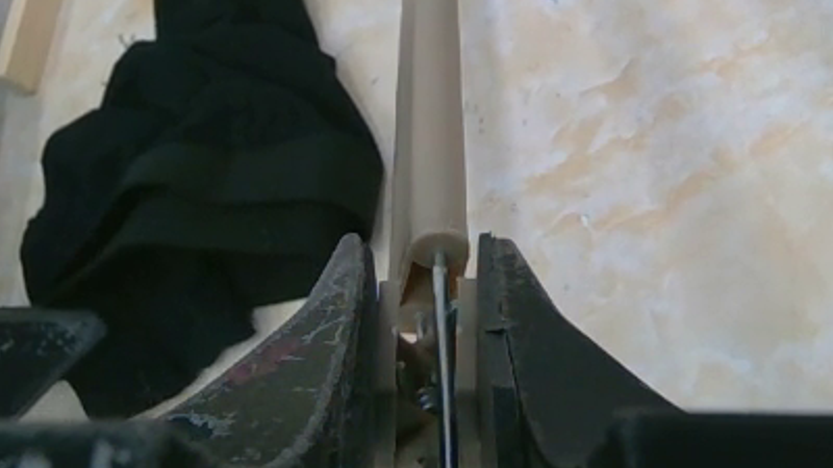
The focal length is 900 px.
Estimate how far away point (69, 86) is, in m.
0.51
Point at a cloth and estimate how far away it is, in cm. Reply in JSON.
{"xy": [211, 177], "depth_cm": 37.2}
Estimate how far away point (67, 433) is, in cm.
3.4
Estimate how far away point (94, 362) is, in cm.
38.5
